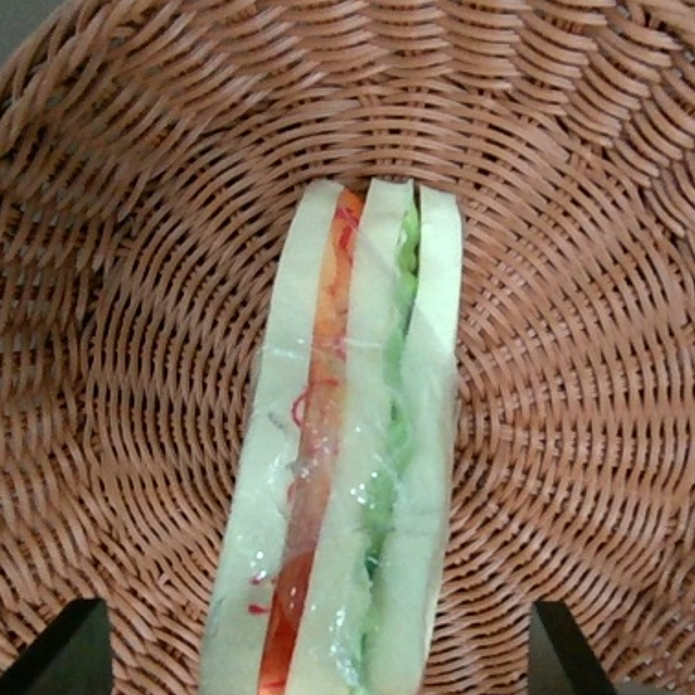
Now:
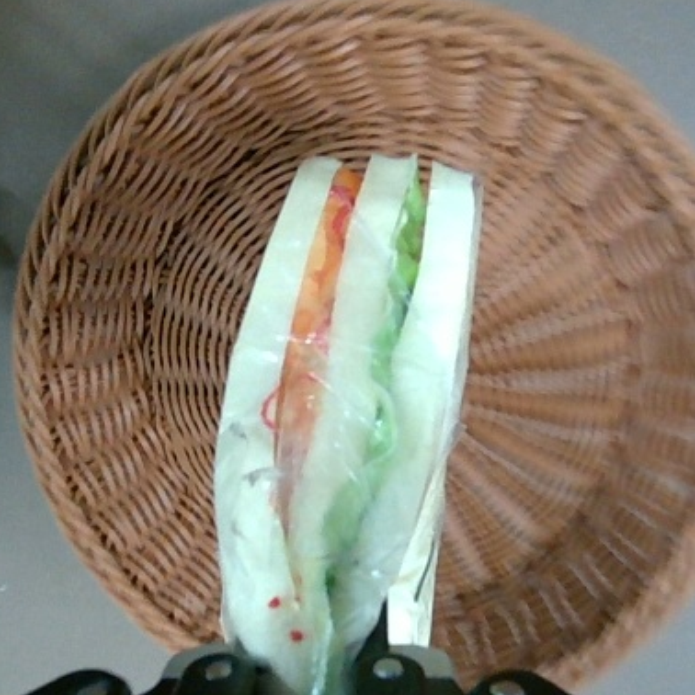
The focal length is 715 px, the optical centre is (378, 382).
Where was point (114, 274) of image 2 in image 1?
[57, 234]
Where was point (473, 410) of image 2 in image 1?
[501, 474]
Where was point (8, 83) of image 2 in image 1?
out of view
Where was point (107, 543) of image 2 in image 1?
out of view
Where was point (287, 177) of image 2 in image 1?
[309, 142]
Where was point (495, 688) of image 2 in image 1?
on the gripper
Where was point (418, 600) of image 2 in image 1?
moved
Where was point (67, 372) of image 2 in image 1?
out of view
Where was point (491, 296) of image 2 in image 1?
[548, 334]
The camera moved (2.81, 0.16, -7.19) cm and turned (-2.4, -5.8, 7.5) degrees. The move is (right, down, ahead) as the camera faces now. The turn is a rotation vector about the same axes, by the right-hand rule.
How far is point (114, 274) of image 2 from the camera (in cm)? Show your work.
Match in image 1: (57, 234)
Lens distortion: small
With the camera's turn undone = (57, 234) rotated by (2.4, 5.8, -7.5) degrees = (120, 246)
Disparity in y = 246 - 274 = -28 px
Pixels from centre = 246 - 382 = -136 px
Depth = (focal length * move down - pixels from centre * move ahead) / disparity = (715 * 0.16 - (-136) * (-7.19)) / (-28) = (114.4 - 977.84) / (-28) = -863.44 / (-28) = 30.8 cm
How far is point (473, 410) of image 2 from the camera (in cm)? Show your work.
Match in image 1: (501, 474)
Lens distortion: small
With the camera's turn undone = (501, 474) rotated by (2.4, 5.8, -7.5) degrees = (586, 424)
Disparity in x = 586 - 473 = 113 px
Pixels from centre = 586 - 378 = 208 px
Depth = (focal length * move right - pixels from centre * move ahead) / disparity = (715 * 2.81 - 208 * (-7.19)) / 113 = (2009.15 - (-1495.52)) / 113 = 3504.67 / 113 = 31.0 cm
